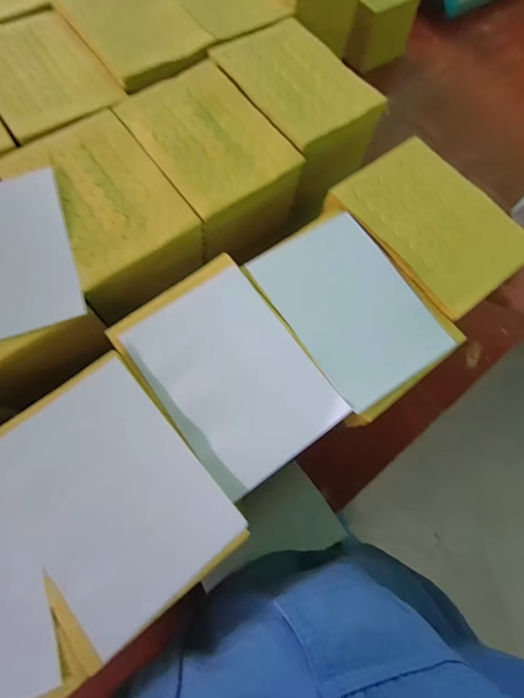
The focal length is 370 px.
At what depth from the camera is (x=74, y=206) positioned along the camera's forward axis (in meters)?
0.326

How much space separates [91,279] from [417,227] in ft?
0.944

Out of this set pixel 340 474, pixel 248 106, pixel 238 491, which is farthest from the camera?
pixel 340 474

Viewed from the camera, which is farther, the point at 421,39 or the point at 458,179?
the point at 421,39

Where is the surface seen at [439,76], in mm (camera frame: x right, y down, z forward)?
(341, -524, 703)

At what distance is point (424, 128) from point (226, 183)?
538 mm

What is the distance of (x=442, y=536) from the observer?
122.5 centimetres

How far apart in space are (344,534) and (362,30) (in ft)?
2.693

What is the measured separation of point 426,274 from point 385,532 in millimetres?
1312

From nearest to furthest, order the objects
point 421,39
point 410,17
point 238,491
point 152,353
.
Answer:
point 238,491
point 152,353
point 410,17
point 421,39

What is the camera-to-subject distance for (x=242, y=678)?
0.586 ft

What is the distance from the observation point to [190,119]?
363mm

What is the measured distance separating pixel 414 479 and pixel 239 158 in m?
1.265

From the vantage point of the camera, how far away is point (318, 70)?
1.299 feet

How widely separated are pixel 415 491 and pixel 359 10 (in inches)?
52.14

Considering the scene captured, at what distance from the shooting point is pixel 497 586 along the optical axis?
3.588 feet

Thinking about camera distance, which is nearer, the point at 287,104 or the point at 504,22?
the point at 287,104

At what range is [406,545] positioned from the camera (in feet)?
4.278

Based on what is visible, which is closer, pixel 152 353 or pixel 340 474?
pixel 152 353

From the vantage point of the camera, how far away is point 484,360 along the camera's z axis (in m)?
0.519

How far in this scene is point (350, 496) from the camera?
1.470 feet

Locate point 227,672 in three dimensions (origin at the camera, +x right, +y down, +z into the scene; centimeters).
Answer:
(-1.8, 16.6, 18.8)

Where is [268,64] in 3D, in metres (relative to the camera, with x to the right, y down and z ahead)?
(0.007, -0.307, 0.395)
